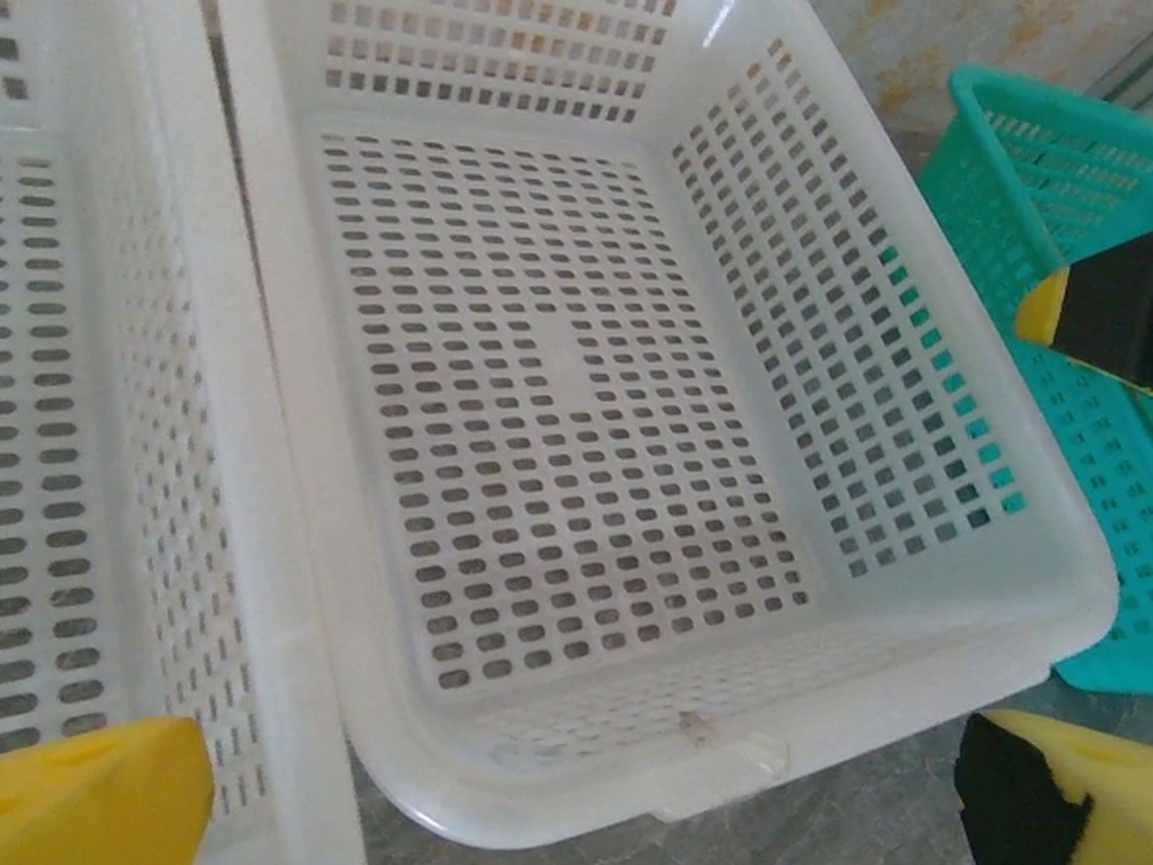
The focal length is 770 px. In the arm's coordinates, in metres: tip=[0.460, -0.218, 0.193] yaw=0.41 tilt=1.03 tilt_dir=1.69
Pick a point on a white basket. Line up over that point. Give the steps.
White basket: pixel (692, 501)
Going straight down, the gripper lands at: (434, 808)
Error right in the picture ≈ 0.126 m
Error up in the picture ≈ 0.135 m
Picture right, in the arm's axes = (cos(yaw), sin(yaw)) = (cos(0.41), sin(0.41)) = (0.917, 0.399)
Picture up, in the arm's axes = (-sin(yaw), cos(yaw)) = (-0.399, 0.917)
Move = error right × picture right + error up × picture up = 0.126 × (0.917, 0.399) + 0.135 × (-0.399, 0.917) = (0.062, 0.174) m
Target = tip + move = (0.460, -0.218) + (0.062, 0.174) = (0.522, -0.044) m
Distance to move = √(0.062² + 0.174²) = 0.185 m
Lined up already (within 0.02 m)? 0.185 ≥ 0.02, so no
